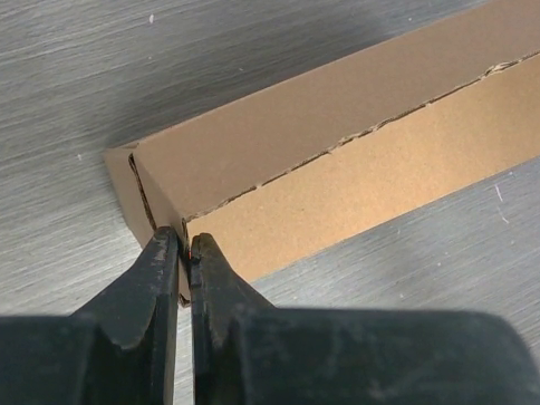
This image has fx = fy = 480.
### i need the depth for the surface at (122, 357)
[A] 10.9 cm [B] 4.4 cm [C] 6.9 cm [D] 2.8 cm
B

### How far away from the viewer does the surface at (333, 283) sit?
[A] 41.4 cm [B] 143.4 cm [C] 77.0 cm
A

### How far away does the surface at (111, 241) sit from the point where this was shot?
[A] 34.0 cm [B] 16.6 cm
A

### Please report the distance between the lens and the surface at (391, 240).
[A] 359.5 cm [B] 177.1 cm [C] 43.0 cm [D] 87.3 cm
C

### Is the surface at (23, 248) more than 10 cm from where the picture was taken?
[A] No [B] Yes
B

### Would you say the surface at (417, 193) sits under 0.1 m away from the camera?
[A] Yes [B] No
B

